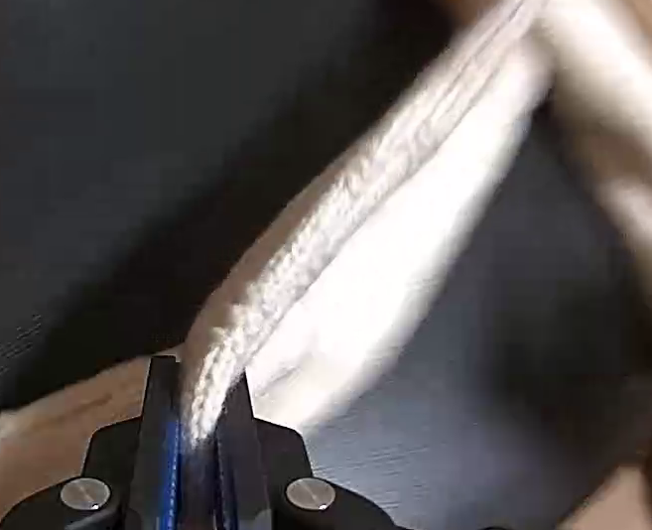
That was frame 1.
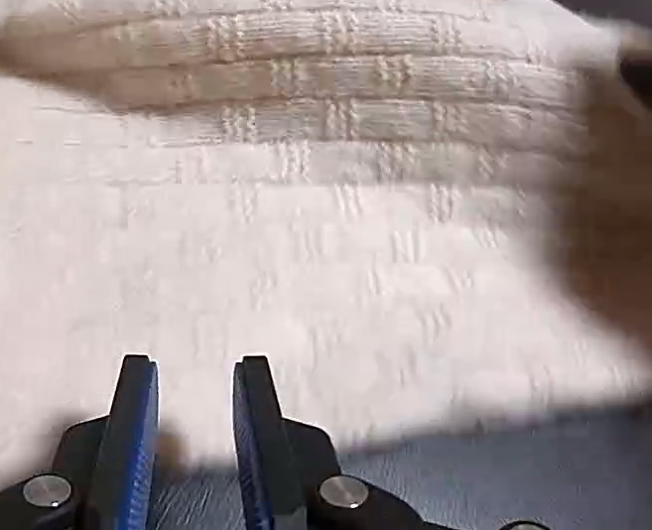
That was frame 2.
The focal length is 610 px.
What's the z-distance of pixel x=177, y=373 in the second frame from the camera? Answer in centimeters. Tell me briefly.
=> The camera is 15.5 centimetres from pixel x=177, y=373 in the second frame.
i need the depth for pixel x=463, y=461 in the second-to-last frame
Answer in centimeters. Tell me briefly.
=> I'd say 22.6 centimetres.
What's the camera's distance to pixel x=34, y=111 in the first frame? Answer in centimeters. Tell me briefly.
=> I'd say 18.7 centimetres.
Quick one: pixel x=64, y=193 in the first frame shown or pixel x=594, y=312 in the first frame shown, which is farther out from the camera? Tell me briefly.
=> Pixel x=594, y=312 in the first frame shown is further.
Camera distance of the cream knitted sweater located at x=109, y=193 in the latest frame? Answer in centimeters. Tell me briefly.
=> 18.0 centimetres.
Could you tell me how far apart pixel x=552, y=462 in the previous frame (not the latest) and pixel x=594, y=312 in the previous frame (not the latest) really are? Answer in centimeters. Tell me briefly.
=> Around 8.4 centimetres.
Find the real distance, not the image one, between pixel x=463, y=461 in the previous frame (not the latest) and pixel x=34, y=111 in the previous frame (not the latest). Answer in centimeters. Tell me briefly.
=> Close to 20.5 centimetres.
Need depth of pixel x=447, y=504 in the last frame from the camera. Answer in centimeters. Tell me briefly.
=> It's about 15.7 centimetres away.
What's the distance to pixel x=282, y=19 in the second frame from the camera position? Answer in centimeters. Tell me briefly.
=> Pixel x=282, y=19 in the second frame sits about 18.1 centimetres away.
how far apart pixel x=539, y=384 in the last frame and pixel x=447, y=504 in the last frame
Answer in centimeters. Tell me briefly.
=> About 4.9 centimetres apart.
